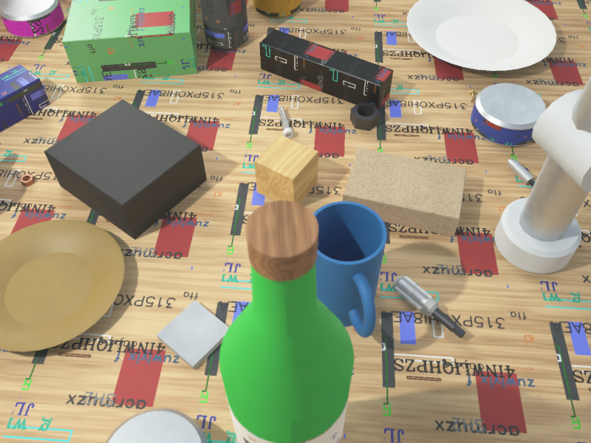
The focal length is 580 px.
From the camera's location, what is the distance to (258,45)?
2.734ft

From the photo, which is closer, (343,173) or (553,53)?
(343,173)

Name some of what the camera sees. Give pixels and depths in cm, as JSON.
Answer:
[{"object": "mug", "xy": [343, 280], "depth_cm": 48.2}, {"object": "plate", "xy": [55, 283], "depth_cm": 57.3}, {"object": "bottle", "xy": [286, 339], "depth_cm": 27.6}, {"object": "box", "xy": [128, 167], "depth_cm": 60.1}]

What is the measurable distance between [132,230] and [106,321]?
0.328ft

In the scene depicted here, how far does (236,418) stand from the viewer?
33.7 cm

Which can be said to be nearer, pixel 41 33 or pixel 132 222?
pixel 132 222

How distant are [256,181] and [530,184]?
0.311m

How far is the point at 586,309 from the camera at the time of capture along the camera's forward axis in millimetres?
555

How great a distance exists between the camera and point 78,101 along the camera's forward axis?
756mm

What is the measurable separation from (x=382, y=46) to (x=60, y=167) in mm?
475

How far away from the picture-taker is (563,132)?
1.561 ft

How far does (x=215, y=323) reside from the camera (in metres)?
0.540

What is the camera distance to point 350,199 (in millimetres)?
613

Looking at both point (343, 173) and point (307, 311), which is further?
point (343, 173)

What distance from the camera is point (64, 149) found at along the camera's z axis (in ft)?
2.027

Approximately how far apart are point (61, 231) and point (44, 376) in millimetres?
156

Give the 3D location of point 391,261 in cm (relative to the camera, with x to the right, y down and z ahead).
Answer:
(9.8, 4.1, 59.3)

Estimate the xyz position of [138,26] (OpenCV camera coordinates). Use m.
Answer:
(-0.204, -0.254, 0.750)
